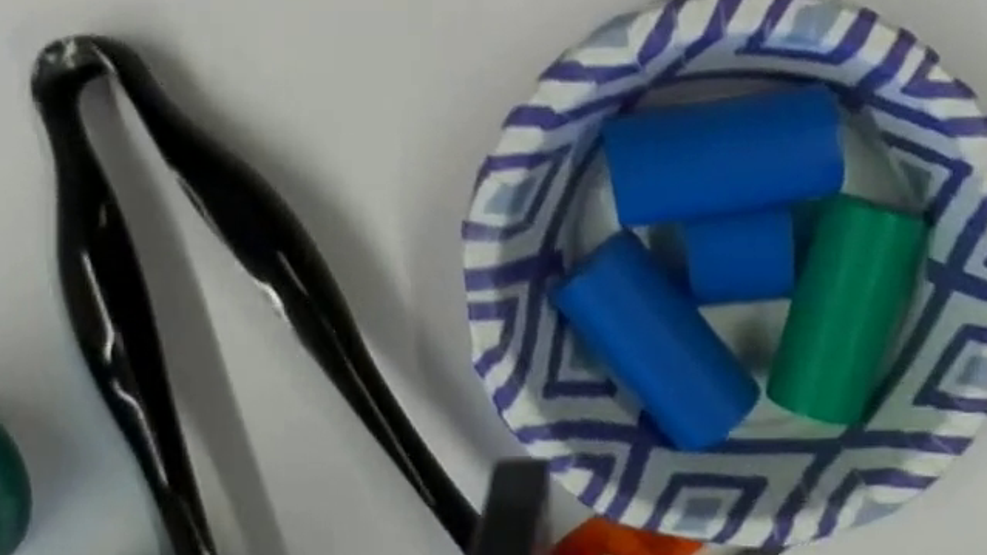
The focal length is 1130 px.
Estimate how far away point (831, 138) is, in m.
0.291
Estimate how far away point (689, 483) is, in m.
0.322
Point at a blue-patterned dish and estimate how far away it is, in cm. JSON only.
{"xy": [972, 357], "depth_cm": 30.7}
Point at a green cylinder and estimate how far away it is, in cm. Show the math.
Position in the image: (851, 308)
Edges: (813, 421), (873, 202)
Span in the image = sqrt((873 - 813)^2 + (421 - 202)^2) = 227 px
Real span: about 6.1 cm
Depth = focal length * real span / span in the image = 1130 * 6.1 / 227 = 30.4 cm
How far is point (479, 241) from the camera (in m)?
0.293
